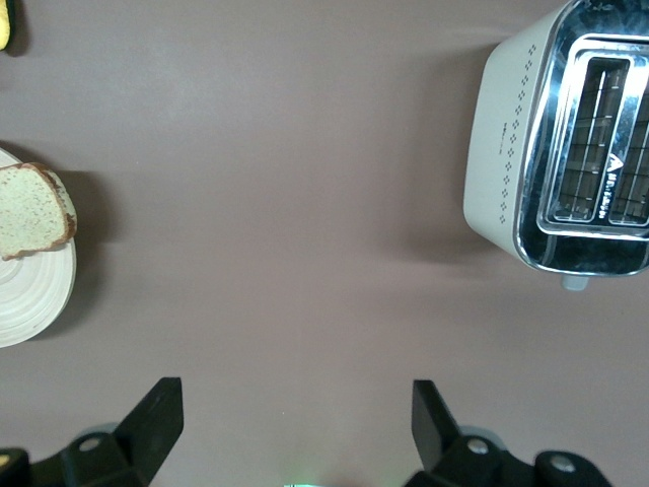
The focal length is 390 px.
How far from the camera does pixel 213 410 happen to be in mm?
624

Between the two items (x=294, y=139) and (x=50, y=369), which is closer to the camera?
(x=294, y=139)

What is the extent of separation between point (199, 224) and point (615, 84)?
19.39 inches

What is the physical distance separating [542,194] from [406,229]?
21.2 cm

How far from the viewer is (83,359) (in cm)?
60.6

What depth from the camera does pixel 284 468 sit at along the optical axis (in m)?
0.650

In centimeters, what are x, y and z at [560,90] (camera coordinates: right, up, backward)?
(20.0, 13.2, -33.3)

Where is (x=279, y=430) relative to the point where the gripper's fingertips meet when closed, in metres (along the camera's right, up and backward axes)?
(-0.066, -0.240, -0.468)

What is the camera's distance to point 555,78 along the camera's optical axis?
33.2 cm

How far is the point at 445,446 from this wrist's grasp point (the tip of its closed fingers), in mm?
69

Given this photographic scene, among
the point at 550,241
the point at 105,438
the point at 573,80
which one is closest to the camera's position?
the point at 105,438

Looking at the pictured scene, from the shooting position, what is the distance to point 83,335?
59.6cm

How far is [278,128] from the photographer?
51.6cm

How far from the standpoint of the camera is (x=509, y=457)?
0.106 meters

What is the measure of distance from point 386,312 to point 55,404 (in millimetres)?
550

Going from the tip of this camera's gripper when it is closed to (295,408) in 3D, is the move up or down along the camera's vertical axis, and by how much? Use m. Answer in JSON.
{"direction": "down", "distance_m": 0.199}

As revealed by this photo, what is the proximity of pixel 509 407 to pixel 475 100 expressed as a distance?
18.39 inches

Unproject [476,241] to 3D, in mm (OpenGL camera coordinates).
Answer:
(209, 4, -551)

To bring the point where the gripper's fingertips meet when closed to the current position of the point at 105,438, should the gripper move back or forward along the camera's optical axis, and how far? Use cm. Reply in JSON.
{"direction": "back", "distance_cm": 5.7}

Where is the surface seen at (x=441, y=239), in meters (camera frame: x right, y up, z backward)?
(0.161, 0.007, -0.550)

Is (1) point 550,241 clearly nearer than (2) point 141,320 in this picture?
Yes

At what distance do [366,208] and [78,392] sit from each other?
539 mm

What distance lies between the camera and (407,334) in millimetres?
587

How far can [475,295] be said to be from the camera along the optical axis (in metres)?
0.571

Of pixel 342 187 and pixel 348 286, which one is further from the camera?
pixel 348 286

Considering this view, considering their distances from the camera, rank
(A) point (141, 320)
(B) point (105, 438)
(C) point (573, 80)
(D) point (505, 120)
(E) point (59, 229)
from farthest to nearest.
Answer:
(A) point (141, 320) > (E) point (59, 229) > (D) point (505, 120) > (C) point (573, 80) > (B) point (105, 438)

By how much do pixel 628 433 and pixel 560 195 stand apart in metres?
0.509
